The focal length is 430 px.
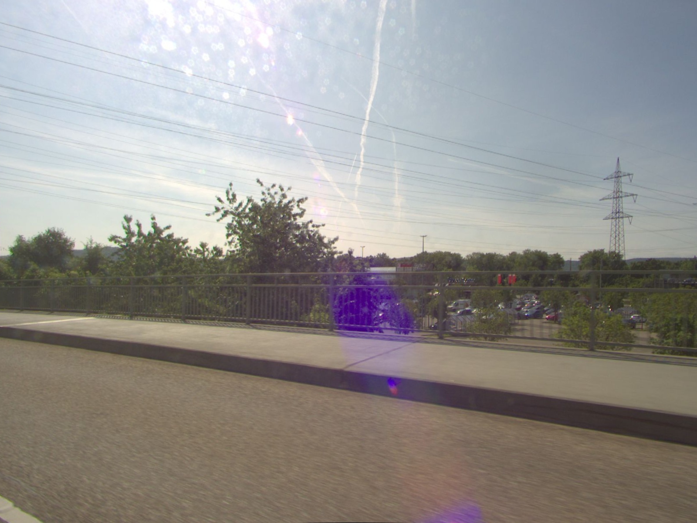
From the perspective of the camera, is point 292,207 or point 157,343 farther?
point 292,207

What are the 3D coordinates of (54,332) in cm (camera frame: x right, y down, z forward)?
(-670, 155, 971)

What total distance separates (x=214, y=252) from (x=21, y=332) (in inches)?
799

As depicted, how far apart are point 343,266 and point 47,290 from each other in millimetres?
12142

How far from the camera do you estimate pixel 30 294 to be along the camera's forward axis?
16979 mm

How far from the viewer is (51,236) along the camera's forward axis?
895 inches

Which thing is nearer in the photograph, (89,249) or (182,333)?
(182,333)

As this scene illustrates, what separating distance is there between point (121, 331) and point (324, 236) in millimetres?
14996

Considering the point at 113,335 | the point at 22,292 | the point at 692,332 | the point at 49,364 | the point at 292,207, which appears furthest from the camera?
the point at 692,332

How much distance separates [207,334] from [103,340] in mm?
2012

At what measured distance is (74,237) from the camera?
23.5 metres

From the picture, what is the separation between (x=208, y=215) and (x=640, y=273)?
19.3 m

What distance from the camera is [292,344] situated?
756 cm

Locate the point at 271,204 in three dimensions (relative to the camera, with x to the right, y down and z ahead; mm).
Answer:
(-3360, -2379, 18540)

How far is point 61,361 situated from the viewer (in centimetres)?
764

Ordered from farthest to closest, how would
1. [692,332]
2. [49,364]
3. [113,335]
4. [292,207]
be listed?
[692,332] → [292,207] → [113,335] → [49,364]

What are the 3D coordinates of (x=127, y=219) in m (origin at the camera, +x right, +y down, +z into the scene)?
(-11.65, -2.14, 22.54)

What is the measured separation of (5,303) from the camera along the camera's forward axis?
2001 cm

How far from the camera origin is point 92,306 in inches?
574

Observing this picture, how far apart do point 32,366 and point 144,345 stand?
1.73m

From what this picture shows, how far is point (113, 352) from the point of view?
828cm

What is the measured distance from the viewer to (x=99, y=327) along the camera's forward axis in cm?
1037

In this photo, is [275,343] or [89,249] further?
[89,249]
